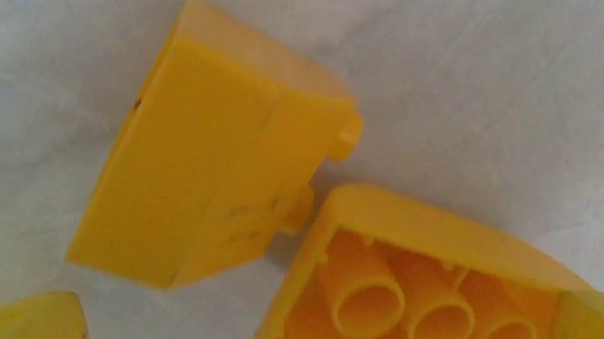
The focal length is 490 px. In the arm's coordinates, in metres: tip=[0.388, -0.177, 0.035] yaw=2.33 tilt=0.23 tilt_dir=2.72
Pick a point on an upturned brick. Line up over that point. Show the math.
Upturned brick: pixel (421, 312)
Spot straight below the gripper: (318, 317)
Offset right in the image ≈ 0.018 m
Offset up in the image ≈ 0.004 m
Image right, in the arm's axes = (cos(yaw), sin(yaw)) = (cos(2.33), sin(2.33)) = (-0.688, 0.725)
Image up, in the arm's axes = (-sin(yaw), cos(yaw)) = (-0.725, -0.688)
Move = offset right · image right + offset up · image up = 0.018 · (-0.688, 0.725) + 0.004 · (-0.725, -0.688) = (-0.015, 0.010) m
Goal = tip + move = (0.388, -0.177) + (-0.015, 0.010) = (0.373, -0.167) m
Length of the move = √((-0.015)² + 0.010²) = 0.018 m
Lined up before the move (within 0.02 m)? 0.018 < 0.02, so yes
